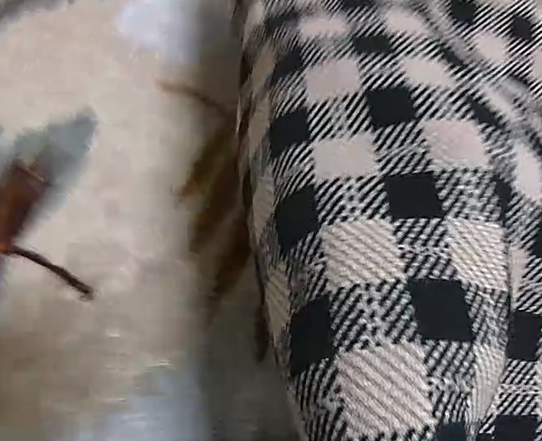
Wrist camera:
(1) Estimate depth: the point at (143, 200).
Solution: Depth: 0.192 m.
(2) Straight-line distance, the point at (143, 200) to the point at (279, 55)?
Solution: Roughly 0.078 m in a straight line.
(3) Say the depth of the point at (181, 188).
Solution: 0.199 m from the camera.
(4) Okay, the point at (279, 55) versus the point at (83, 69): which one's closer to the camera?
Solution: It looks like the point at (279, 55) is nearer.
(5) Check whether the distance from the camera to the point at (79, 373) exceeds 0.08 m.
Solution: yes
